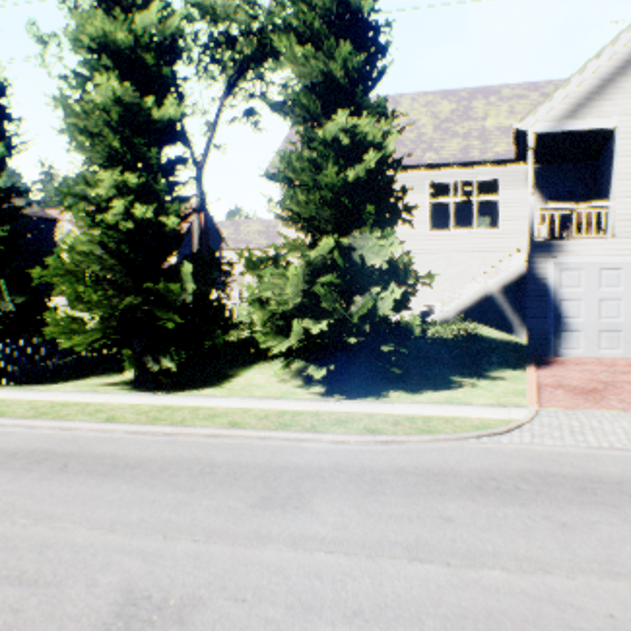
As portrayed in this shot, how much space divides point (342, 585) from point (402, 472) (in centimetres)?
342

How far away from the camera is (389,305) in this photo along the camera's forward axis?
1377 centimetres

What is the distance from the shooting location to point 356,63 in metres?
14.5

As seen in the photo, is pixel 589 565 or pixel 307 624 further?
pixel 589 565

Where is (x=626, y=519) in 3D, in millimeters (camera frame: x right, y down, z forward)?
(3461, 2260, 6552)

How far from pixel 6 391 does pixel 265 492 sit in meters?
11.3

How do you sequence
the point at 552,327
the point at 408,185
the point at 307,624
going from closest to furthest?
the point at 307,624 < the point at 552,327 < the point at 408,185

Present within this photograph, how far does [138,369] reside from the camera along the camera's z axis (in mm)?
16239

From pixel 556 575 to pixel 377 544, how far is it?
68.7 inches

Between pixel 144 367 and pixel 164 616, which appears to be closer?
pixel 164 616

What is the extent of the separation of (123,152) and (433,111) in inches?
617

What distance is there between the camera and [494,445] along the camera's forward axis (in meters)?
9.92

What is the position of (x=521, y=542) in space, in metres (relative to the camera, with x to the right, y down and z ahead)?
(2.10, 2.30, 6.07)

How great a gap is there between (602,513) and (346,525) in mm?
2917

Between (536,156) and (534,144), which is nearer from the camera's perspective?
(534,144)

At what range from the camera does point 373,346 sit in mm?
15093

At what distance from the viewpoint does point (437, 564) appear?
5.70 meters

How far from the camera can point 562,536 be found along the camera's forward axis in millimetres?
6163

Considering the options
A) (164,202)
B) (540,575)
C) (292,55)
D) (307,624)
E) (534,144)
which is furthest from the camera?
(534,144)

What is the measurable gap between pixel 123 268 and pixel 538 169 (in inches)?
607

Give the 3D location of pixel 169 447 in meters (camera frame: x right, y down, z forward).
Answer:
(-2.39, 2.23, 10.64)

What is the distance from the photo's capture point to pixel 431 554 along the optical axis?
591 centimetres

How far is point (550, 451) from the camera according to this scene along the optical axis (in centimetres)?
944
